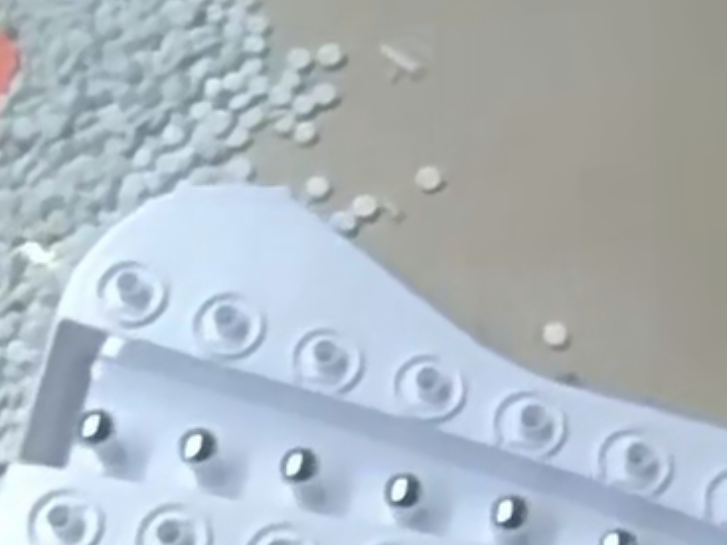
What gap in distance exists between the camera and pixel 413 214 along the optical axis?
0.423 metres

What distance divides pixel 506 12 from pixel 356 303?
0.127m

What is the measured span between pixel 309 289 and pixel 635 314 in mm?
100

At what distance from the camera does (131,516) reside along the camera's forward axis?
0.353m

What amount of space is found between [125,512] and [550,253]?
0.149 m

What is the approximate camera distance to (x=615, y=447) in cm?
35.9

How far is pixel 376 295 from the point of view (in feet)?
1.239

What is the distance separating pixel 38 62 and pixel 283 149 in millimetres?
80

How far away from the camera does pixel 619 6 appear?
453 mm

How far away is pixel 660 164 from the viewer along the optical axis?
434 mm

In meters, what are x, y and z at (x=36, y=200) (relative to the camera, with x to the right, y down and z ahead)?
(-0.097, -0.021, 0.420)

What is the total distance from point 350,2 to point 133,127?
0.081 meters

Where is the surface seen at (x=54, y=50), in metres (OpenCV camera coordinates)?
(-0.095, -0.068, 0.439)

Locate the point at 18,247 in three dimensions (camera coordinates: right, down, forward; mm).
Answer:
(-101, -7, 414)

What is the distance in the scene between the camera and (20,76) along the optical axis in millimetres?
434

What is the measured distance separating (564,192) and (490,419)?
9.5 centimetres

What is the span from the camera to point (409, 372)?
14.48 inches

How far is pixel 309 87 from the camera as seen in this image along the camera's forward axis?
440 mm
